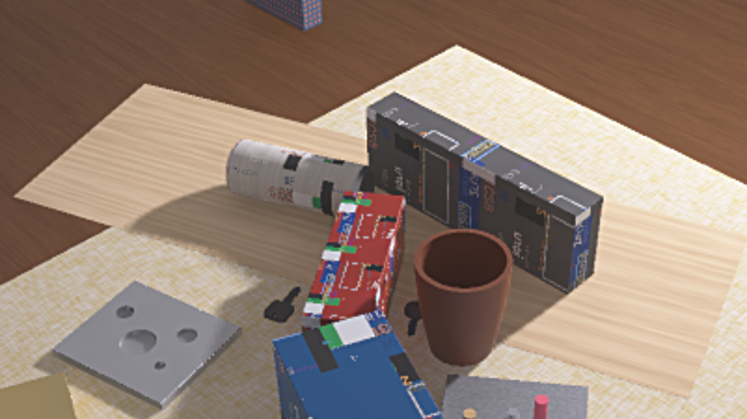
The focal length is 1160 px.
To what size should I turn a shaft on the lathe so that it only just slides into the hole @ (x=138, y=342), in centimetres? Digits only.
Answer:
3.1
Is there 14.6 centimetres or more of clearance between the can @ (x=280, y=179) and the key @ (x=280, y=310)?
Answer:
No.
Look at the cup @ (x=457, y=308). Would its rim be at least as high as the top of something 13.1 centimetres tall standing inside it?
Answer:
No.
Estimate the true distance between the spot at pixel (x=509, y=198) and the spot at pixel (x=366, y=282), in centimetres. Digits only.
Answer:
15.7
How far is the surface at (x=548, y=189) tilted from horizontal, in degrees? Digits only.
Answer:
1
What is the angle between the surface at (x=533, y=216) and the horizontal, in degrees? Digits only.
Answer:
90
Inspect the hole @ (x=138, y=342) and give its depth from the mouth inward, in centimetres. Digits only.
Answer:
0.5
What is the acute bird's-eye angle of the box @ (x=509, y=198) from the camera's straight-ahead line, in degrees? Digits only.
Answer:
44
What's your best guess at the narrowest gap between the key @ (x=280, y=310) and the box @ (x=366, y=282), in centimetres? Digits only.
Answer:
2.7
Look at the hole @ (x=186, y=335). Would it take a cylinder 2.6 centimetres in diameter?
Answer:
No.
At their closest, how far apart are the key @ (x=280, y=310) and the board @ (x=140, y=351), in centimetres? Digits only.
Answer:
2.6
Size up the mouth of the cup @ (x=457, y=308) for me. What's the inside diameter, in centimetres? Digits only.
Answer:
6.9
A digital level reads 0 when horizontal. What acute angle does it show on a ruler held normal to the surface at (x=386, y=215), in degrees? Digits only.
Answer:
89
